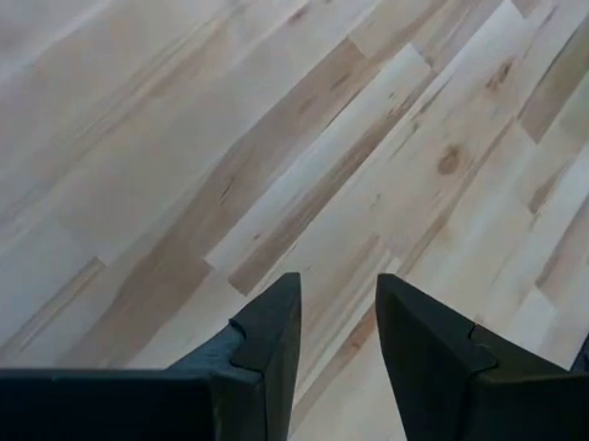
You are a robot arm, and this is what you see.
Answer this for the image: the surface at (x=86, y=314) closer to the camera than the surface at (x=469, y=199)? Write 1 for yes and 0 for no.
1
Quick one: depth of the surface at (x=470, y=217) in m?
around 0.384 m
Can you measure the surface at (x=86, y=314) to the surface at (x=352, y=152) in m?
around 0.243 m
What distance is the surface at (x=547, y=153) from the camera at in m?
around 0.424 m
